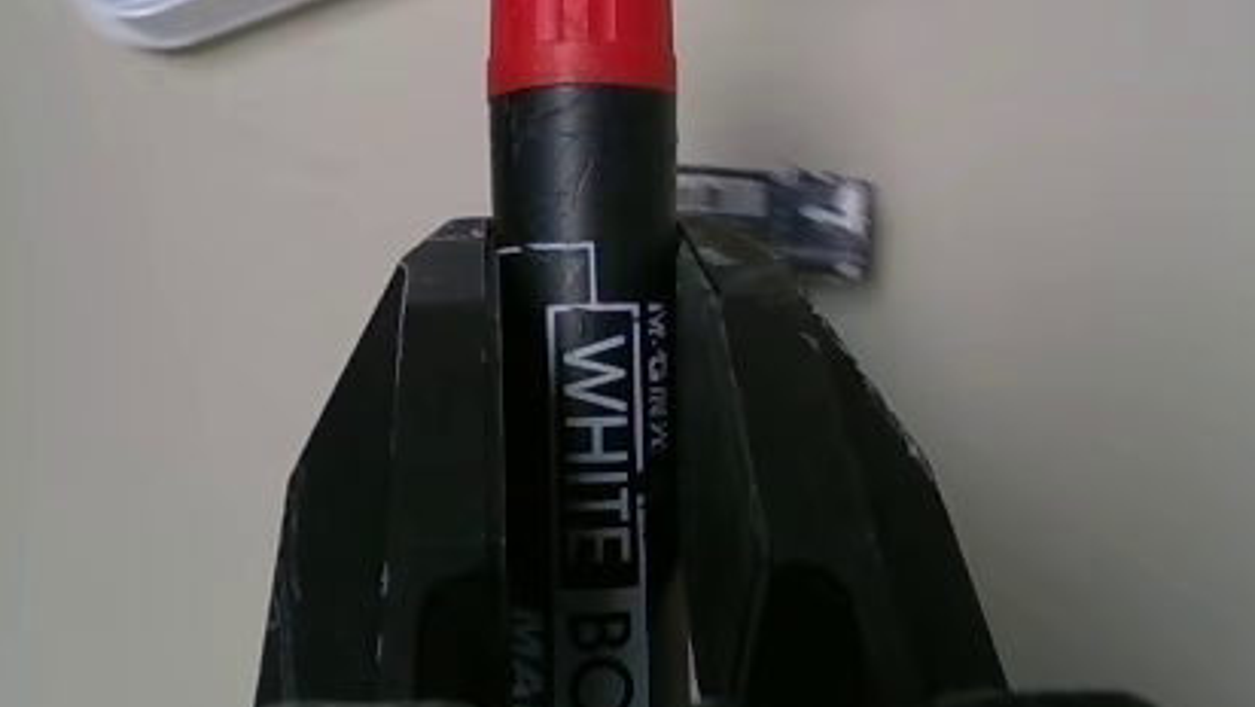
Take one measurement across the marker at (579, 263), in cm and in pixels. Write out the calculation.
Actual size ≈ 1.6 cm
Edges: (501, 265), (674, 262)
Size in the image = sqrt((674 - 501)^2 + (265 - 262)^2) = 173 px
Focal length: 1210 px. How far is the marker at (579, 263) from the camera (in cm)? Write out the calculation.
Distance from the camera = focal length * actual size / size in the image = 1210 * 1.6 / 173 = 11.2 cm
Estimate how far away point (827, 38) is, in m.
0.198
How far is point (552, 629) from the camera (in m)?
0.103
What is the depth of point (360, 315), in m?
0.199
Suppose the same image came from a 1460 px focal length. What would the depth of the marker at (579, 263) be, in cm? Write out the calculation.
Distance from the camera = focal length * actual size / size in the image = 1460 * 1.6 / 173 = 13.5 cm
